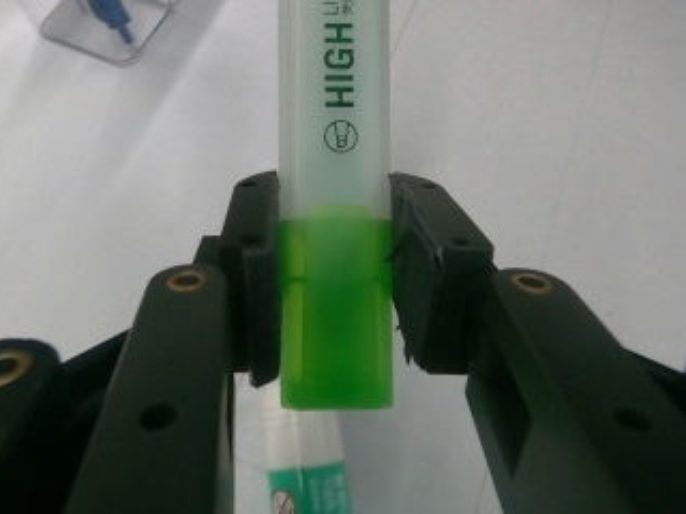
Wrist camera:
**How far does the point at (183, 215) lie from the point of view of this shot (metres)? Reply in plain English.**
That's 0.194 metres.

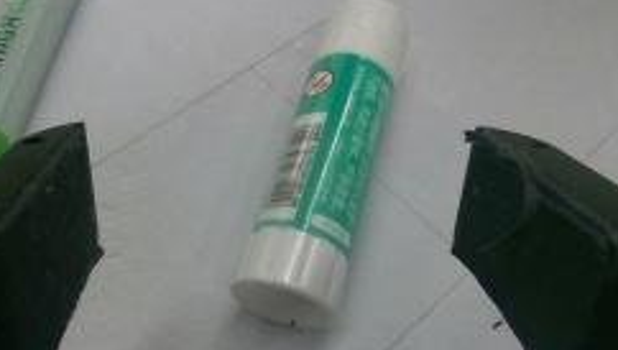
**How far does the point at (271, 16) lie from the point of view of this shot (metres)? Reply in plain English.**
That's 0.196 metres.

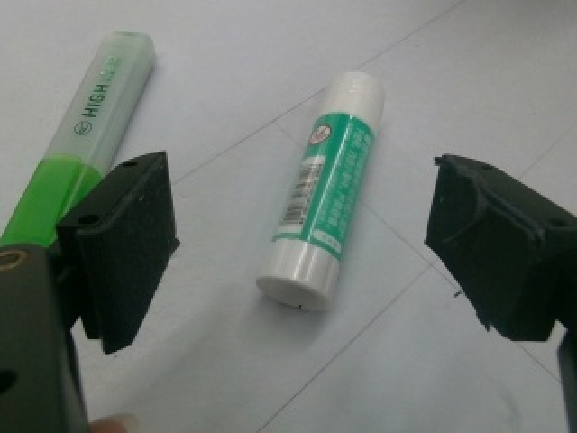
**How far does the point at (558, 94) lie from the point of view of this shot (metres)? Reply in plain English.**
That's 0.195 metres.

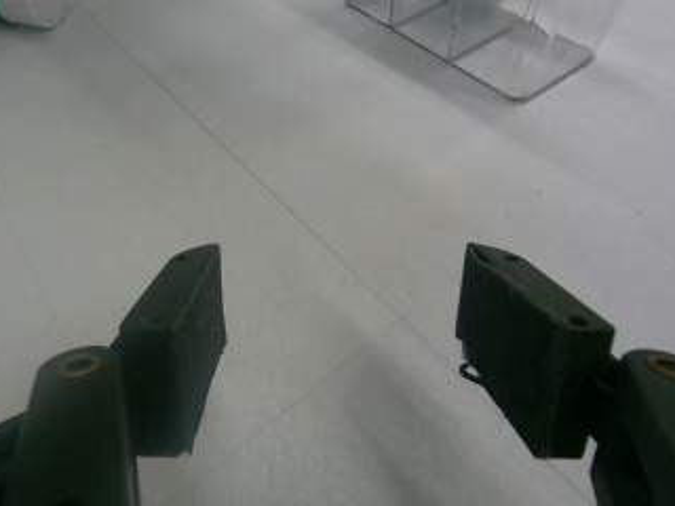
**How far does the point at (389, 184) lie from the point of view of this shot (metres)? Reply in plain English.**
That's 0.187 metres.

